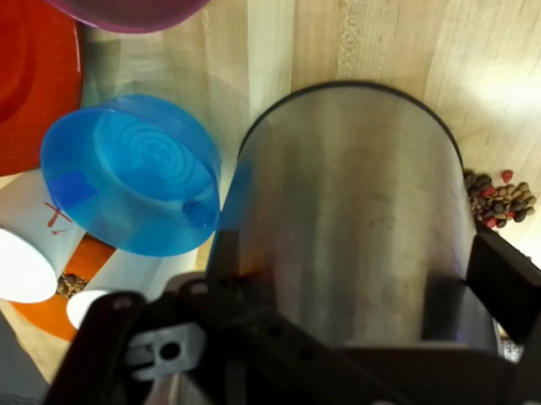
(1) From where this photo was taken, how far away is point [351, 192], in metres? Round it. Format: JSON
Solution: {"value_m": 0.16}
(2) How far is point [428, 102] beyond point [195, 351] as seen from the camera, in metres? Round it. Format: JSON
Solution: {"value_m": 0.13}
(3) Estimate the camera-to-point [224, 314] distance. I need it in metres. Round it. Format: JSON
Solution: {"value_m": 0.10}
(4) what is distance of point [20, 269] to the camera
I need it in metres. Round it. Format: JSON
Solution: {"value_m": 0.28}
